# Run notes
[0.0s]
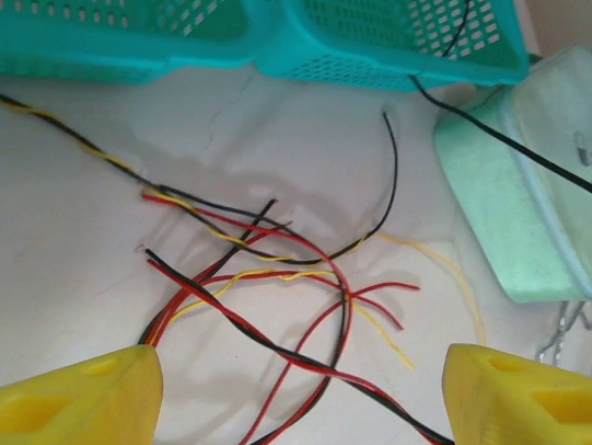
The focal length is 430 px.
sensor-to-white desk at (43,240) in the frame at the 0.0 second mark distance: 9.7 inches
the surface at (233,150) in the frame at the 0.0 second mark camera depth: 12.7 inches
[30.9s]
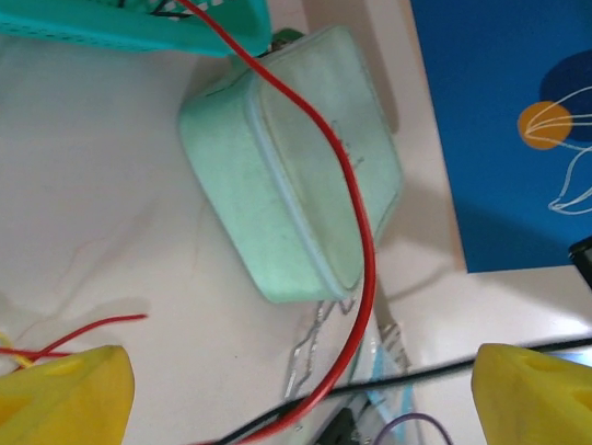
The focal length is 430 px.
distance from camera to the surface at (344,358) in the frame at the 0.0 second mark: 13.5 inches
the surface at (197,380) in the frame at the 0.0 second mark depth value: 11.0 inches
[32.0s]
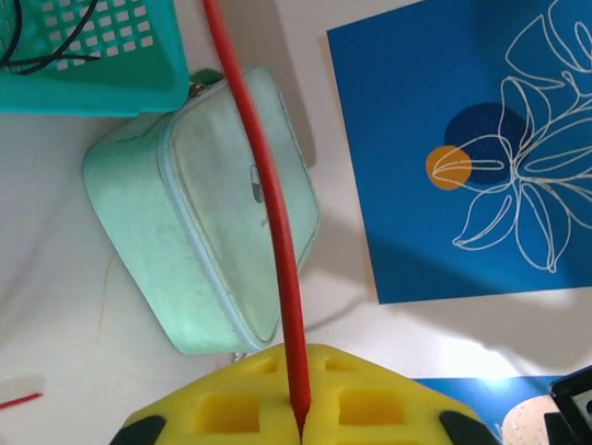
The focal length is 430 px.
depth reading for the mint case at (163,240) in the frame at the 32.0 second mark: 12.9 inches
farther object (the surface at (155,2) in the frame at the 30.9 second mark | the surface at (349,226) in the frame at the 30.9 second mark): the surface at (349,226) in the frame at the 30.9 second mark
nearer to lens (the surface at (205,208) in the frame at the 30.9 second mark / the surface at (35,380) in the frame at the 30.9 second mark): the surface at (35,380) in the frame at the 30.9 second mark
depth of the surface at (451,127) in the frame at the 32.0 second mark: 23.1 inches
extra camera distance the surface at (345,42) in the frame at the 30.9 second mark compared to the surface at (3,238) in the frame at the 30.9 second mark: 8.5 inches
